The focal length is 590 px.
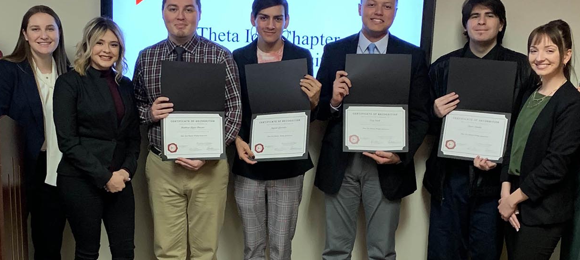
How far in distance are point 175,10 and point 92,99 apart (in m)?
0.54

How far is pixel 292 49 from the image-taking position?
2.74 metres

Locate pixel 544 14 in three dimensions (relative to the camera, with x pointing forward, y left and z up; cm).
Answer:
(299, -126, 57)

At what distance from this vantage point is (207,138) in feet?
8.56

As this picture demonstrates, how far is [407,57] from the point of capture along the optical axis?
262 cm

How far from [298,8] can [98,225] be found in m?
1.41

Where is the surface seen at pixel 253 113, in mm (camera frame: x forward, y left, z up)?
(2668, 168, 74)

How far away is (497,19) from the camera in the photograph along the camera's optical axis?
268cm

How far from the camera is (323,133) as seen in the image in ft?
10.1

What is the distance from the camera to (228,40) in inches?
117

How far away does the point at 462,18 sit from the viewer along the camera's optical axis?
2924mm

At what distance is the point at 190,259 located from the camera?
2.98m

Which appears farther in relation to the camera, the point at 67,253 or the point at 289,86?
the point at 67,253

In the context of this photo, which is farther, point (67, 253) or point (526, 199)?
point (67, 253)

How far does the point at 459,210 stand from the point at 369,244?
1.47 feet

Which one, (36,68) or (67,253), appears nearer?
(36,68)

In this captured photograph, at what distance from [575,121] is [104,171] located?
6.22 feet

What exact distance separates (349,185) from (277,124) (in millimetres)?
464

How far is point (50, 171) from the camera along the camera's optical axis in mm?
2581

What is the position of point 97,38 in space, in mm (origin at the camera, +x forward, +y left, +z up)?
(2448, 814, 388)

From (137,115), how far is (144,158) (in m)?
0.49
